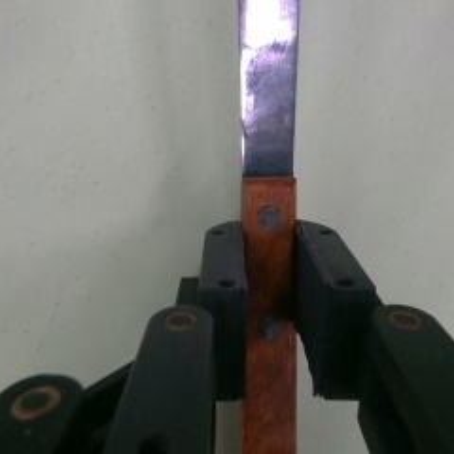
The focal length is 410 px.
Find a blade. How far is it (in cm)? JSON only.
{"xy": [275, 156], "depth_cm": 9.5}
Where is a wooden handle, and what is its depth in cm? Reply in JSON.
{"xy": [269, 193], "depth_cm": 9.5}
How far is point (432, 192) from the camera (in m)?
0.16
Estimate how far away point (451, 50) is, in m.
0.16
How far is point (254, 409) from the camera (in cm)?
10.0
